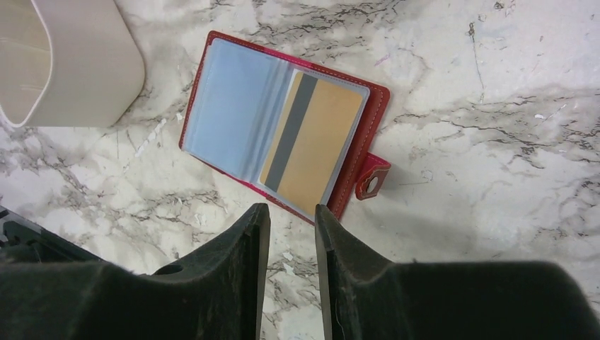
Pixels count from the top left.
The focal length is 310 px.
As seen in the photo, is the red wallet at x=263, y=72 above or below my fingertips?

above

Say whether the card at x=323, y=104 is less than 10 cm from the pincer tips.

yes

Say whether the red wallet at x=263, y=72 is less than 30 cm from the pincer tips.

yes

